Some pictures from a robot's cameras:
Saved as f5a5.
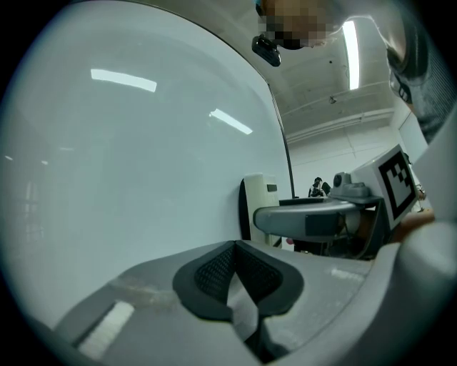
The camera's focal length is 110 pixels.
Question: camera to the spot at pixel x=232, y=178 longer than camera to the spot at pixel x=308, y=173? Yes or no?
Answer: No.

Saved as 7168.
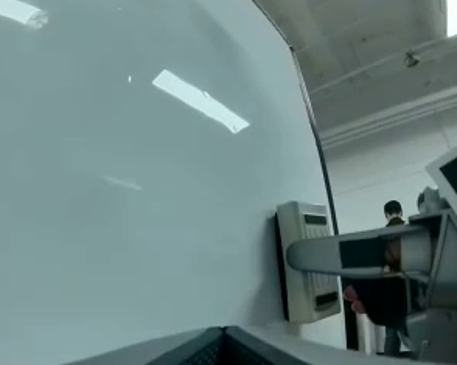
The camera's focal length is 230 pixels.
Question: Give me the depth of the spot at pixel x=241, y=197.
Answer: 8.9 in.

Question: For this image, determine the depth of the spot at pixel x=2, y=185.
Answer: 3.3 in.

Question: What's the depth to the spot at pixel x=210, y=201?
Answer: 7.6 in.

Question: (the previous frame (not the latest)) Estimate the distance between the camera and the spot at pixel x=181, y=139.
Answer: 5.1 in.

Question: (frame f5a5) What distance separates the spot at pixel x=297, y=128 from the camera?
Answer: 115.6 in.

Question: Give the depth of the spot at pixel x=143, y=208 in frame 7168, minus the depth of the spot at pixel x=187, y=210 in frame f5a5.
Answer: 0.8 in.

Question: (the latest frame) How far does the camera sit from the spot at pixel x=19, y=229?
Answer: 3.4 in.

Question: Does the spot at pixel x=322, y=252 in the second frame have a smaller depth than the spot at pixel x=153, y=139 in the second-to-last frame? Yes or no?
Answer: No.

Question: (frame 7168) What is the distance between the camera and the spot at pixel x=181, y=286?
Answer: 5.8 in.

